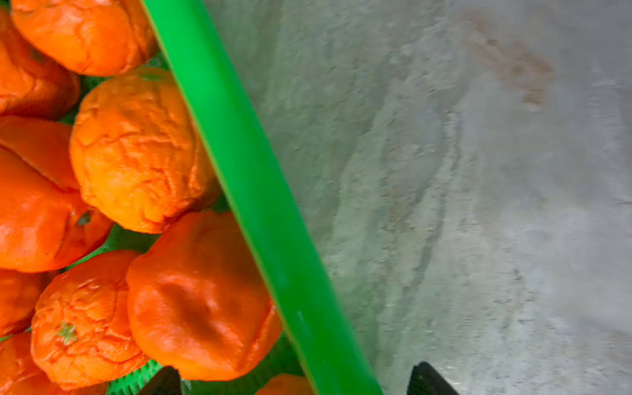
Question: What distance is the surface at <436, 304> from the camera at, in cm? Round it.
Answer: 17

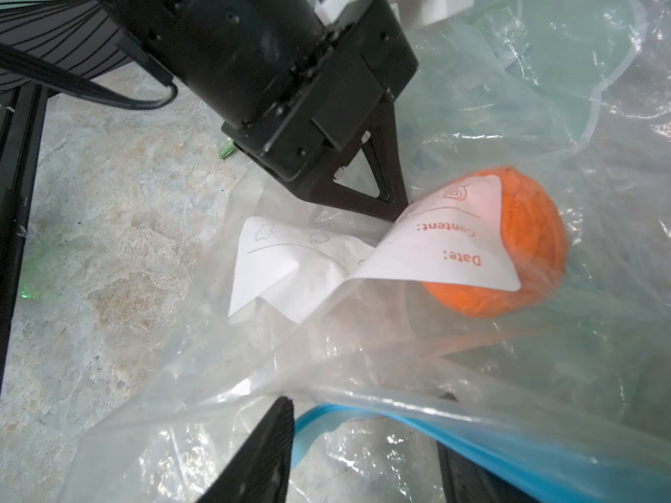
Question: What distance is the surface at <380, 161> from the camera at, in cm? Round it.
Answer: 14

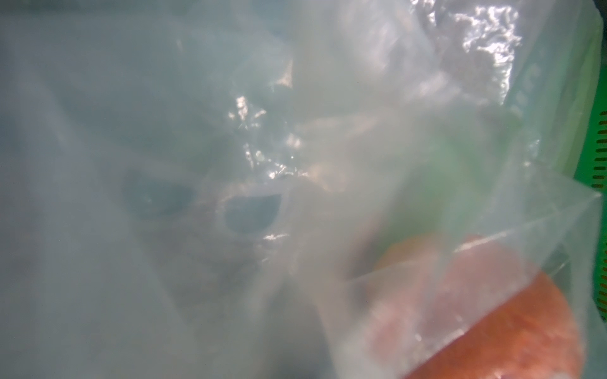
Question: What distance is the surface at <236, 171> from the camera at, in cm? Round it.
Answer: 7

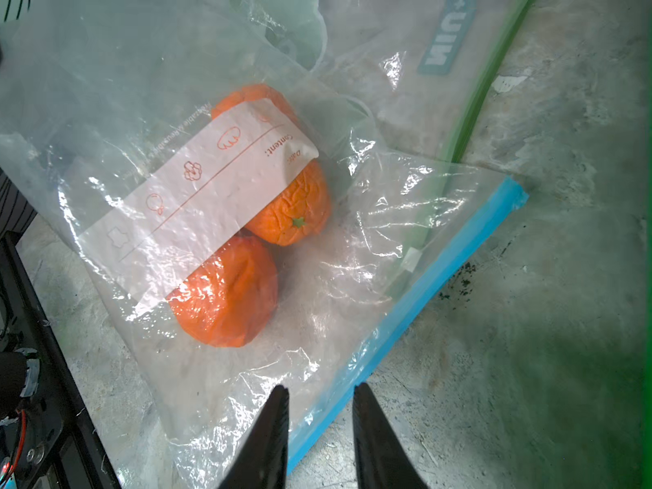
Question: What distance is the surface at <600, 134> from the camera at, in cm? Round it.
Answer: 17

